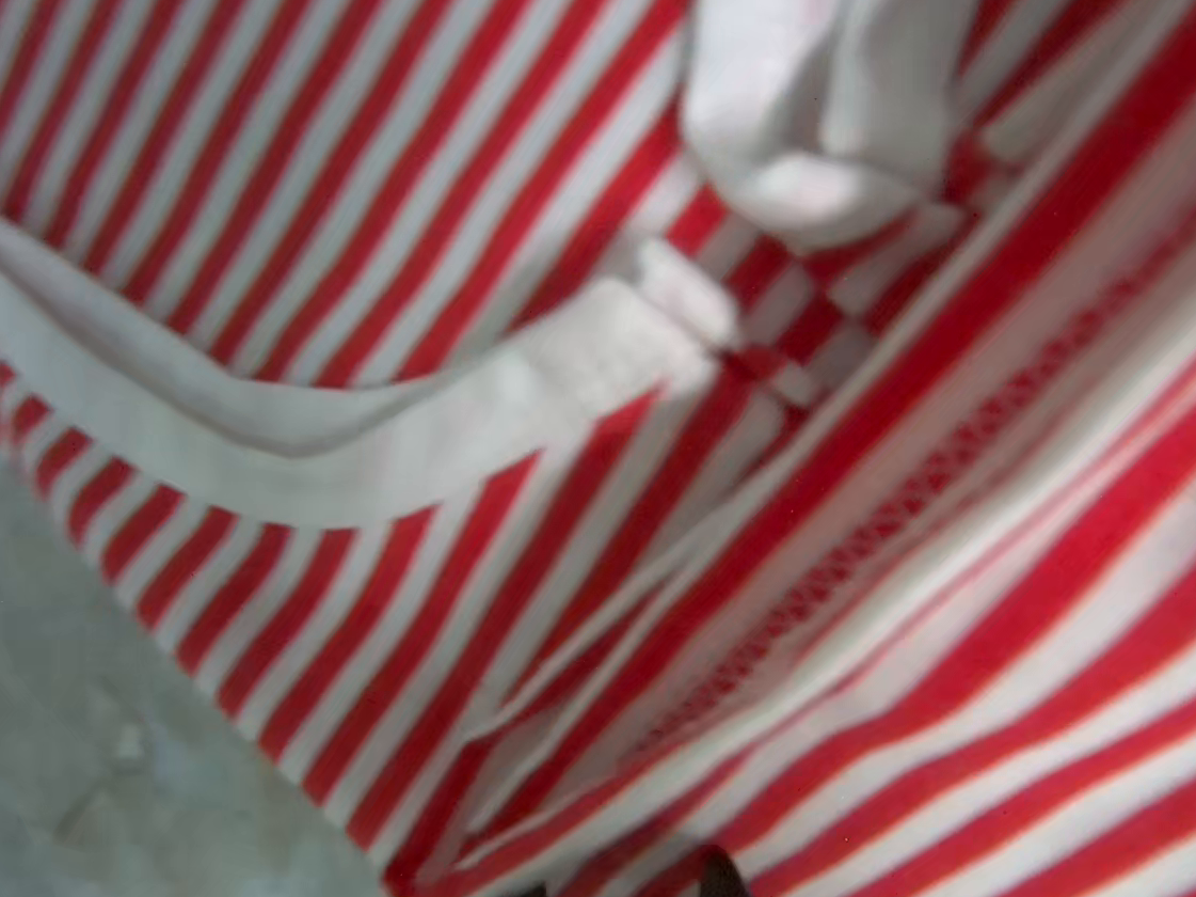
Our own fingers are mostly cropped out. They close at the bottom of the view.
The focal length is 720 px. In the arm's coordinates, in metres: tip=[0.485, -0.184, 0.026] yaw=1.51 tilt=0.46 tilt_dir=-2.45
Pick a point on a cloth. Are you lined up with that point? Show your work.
Cloth: at (955, 471)
Where the gripper would land: (611, 893)
Gap right in the picture ≈ 0.038 m
Gap up in the picture ≈ 0.053 m
Picture right, in the arm's axes = (cos(yaw), sin(yaw)) = (cos(1.51), sin(1.51)) = (0.061, 0.998)
Picture up, in the arm's axes = (-sin(yaw), cos(yaw)) = (-0.998, 0.061)
Move = gap right · picture right + gap up · picture up = 0.038 · (0.061, 0.998) + 0.053 · (-0.998, 0.061) = (-0.051, 0.041) m
Goal = tip + move = (0.485, -0.184) + (-0.051, 0.041) = (0.434, -0.143) m
Distance to move = √((-0.051)² + 0.041²) = 0.065 m
Lined up (within 0.02 m)? 0.065 ≥ 0.02, so no
